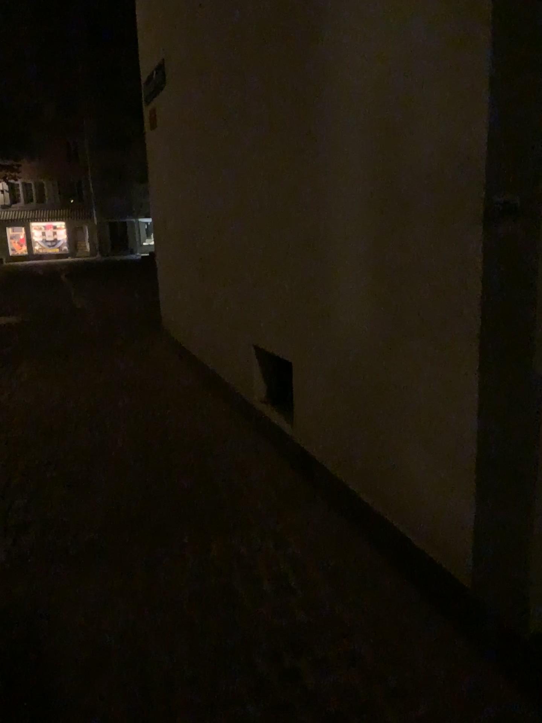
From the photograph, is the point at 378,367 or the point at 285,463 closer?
the point at 378,367

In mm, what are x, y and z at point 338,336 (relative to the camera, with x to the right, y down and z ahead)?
(305, -77, 2660)

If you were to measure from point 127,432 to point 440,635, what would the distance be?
2.47m

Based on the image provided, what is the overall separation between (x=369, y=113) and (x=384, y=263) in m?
0.55

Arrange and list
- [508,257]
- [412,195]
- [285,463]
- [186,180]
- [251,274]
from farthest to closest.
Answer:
1. [186,180]
2. [251,274]
3. [285,463]
4. [412,195]
5. [508,257]

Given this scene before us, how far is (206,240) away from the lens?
445 centimetres

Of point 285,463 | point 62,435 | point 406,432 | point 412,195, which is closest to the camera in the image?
point 412,195

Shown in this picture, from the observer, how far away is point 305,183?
2.80m

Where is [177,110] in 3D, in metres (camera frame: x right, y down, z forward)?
(-0.74, -1.97, 4.86)

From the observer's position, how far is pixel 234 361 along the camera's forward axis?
13.5 feet

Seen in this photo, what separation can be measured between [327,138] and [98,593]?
2042 millimetres

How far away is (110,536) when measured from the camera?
106 inches

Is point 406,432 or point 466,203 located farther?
point 406,432

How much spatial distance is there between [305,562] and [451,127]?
66.8 inches

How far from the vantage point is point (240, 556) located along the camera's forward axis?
250 cm

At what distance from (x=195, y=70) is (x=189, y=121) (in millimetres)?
390

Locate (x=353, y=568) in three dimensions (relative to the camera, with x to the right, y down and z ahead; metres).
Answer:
(0.33, 0.85, 2.39)

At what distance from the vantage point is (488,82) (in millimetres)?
1628

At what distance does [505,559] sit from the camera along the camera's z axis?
179 cm

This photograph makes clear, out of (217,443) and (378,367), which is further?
(217,443)

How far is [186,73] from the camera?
449cm

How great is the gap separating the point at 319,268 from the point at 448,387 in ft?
3.37

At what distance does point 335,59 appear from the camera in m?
2.39
